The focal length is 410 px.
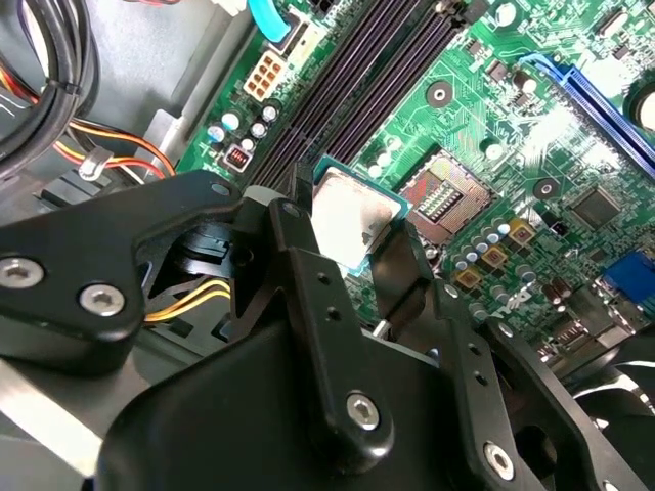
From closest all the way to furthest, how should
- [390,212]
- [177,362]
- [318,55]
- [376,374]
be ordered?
[376,374]
[390,212]
[318,55]
[177,362]

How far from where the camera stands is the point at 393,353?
9.0 centimetres

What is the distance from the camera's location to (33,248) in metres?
0.065

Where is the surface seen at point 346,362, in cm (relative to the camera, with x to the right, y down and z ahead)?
(0.4, 2.1, 7.0)

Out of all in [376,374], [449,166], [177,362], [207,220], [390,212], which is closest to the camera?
[376,374]

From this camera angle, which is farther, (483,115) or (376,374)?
(483,115)

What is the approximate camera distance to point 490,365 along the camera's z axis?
9.5 centimetres

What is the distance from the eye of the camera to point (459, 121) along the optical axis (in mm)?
187

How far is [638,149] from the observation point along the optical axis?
0.182 meters

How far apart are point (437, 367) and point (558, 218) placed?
157 mm

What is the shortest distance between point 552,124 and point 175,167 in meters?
0.185

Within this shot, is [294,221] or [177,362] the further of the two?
[177,362]

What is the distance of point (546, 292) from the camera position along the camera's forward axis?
0.231 m

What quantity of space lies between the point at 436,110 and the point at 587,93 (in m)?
0.062

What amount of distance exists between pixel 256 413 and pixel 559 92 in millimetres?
188

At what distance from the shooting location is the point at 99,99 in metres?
0.203

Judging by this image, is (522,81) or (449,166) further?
(449,166)

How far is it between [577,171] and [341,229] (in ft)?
0.425

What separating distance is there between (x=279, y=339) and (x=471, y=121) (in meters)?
0.153

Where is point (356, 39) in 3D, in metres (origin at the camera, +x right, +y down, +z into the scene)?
(0.013, -0.084, 0.165)

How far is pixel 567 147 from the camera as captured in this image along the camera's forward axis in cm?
19.1

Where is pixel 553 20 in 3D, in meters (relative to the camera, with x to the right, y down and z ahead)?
(0.093, -0.091, 0.163)

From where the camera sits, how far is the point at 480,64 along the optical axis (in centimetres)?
17.4
